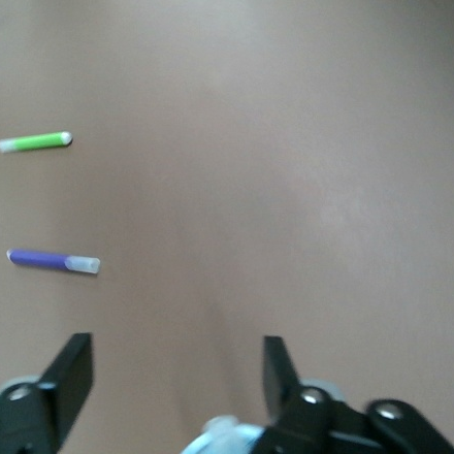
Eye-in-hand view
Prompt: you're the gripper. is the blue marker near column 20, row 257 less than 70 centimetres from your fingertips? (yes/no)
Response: yes

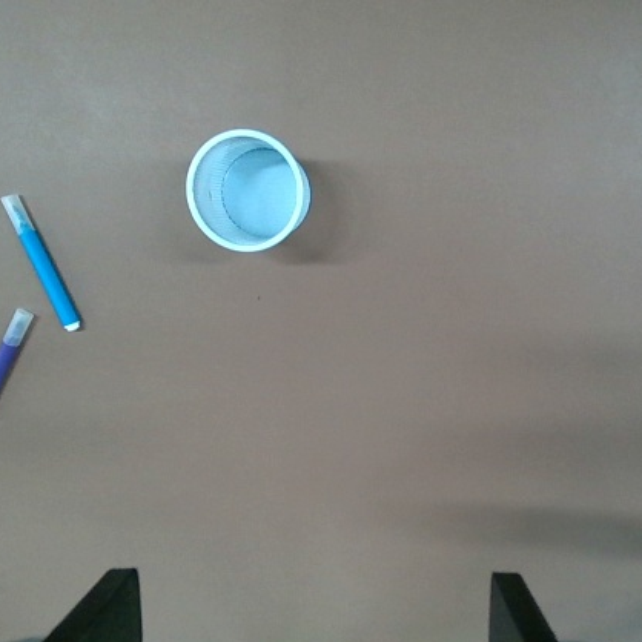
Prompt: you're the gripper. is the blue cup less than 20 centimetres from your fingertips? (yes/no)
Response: no

